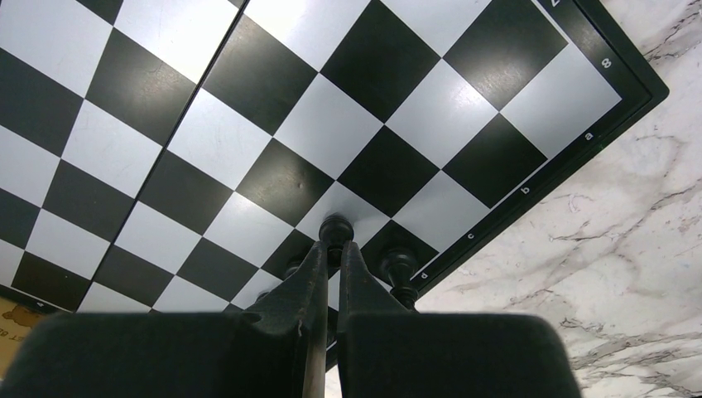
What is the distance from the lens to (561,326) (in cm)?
22.6

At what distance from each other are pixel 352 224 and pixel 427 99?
6.4 cm

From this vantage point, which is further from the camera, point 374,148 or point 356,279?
point 374,148

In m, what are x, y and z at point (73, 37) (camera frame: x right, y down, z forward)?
(-0.099, -0.058, 0.124)

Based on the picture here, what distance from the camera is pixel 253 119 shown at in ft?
0.459

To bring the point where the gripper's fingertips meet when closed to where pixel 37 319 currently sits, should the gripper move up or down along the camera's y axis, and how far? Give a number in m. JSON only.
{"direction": "down", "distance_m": 0.046}

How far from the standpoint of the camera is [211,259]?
0.581ft

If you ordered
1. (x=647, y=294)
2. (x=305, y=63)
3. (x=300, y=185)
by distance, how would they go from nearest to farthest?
1. (x=305, y=63)
2. (x=300, y=185)
3. (x=647, y=294)

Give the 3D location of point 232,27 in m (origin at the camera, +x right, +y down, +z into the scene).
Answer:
(-0.042, -0.060, 0.123)

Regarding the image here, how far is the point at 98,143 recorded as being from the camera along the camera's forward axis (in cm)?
14.5

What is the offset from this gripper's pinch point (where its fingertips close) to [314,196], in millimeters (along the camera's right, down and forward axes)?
(-10, -21, 9)

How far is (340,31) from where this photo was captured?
124 mm

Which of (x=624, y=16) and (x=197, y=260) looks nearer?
(x=624, y=16)

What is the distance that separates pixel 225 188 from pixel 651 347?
28.6 cm

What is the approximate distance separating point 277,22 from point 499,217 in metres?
0.122

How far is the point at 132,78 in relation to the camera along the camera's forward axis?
0.432 ft

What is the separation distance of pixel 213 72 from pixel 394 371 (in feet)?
0.426

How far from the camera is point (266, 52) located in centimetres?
12.7

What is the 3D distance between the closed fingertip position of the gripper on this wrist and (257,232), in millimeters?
43

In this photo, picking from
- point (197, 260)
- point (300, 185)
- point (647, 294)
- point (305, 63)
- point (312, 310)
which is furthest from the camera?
point (647, 294)

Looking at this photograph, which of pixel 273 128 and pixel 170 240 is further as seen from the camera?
pixel 170 240

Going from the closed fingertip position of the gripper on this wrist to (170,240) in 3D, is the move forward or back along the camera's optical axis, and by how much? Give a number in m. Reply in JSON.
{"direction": "forward", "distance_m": 0.022}

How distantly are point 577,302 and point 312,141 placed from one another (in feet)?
0.617

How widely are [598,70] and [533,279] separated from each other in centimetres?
12.1

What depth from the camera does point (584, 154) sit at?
5.79 inches

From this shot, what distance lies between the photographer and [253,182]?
0.154 m

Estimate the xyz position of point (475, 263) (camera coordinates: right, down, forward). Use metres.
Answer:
(0.068, 0.034, 0.200)
